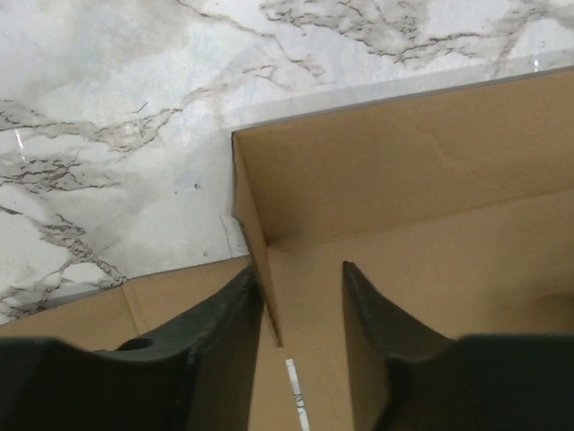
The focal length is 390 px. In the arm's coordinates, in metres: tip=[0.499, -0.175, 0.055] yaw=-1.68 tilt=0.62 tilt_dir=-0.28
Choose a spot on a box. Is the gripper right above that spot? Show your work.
Box: at (484, 188)
Spot straight below the gripper: (296, 242)
Error right in the image ≈ 0.090 m
Error up in the image ≈ 0.024 m
Image right, in the arm's axes = (cos(yaw), sin(yaw)) = (cos(-1.68), sin(-1.68)) = (-0.109, -0.994)
Image up, in the arm's axes = (-sin(yaw), cos(yaw)) = (0.994, -0.109)
Move = error right × image right + error up × image up = 0.090 × (-0.109, -0.994) + 0.024 × (0.994, -0.109) = (0.014, -0.092) m
Target = tip + move = (0.499, -0.175) + (0.014, -0.092) = (0.513, -0.267) m
Distance to move = √(0.014² + (-0.092)²) = 0.093 m
Lined up (within 0.02 m)? 0.093 ≥ 0.02, so no
